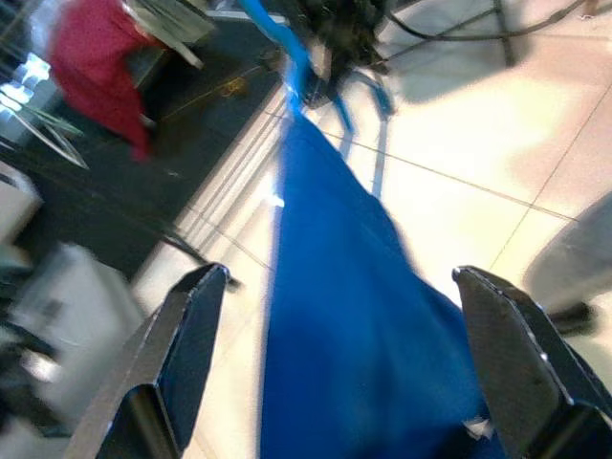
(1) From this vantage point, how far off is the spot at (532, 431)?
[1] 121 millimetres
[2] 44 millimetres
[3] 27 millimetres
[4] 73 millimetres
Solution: 4
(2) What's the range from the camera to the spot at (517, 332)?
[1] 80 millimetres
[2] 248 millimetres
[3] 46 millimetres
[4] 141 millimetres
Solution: 1
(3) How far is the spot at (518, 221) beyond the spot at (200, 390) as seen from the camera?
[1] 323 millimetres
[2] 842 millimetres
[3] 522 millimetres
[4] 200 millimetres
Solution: 2
